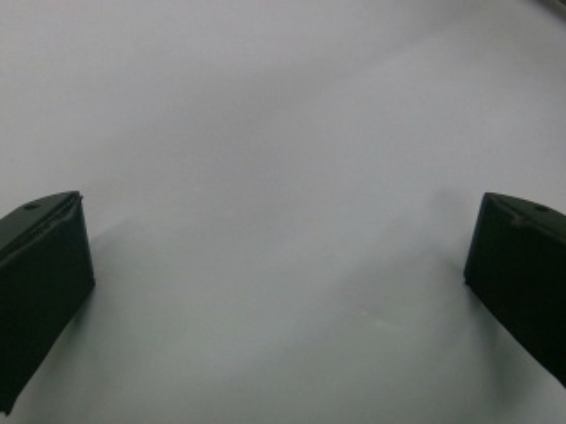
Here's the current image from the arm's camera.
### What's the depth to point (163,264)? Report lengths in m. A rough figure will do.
approximately 0.10 m

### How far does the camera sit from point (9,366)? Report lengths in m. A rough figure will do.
approximately 0.06 m

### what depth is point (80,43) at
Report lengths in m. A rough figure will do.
approximately 0.13 m

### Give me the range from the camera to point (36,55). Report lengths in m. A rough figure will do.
approximately 0.12 m

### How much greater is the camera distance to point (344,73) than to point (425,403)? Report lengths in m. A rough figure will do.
approximately 0.04 m

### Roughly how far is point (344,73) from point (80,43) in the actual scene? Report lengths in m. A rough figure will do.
approximately 0.09 m

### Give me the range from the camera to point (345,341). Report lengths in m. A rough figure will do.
approximately 0.10 m

